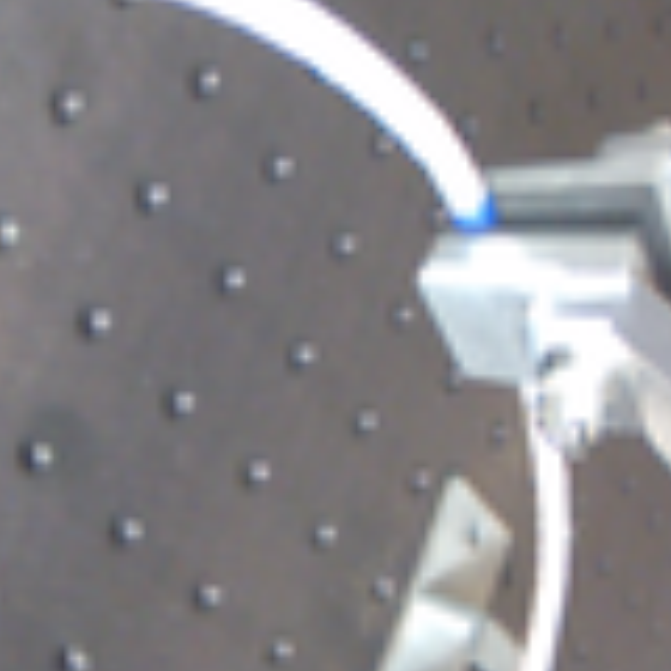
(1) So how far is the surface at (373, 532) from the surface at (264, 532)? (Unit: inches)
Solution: 1.4 in
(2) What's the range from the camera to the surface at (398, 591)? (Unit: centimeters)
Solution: 24.1 cm
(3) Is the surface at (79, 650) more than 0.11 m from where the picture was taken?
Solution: Yes
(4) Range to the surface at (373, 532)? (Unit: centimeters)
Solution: 23.4 cm
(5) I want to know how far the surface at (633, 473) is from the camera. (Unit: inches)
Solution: 12.5 in
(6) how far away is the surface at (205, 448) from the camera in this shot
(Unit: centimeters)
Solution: 20.1 cm
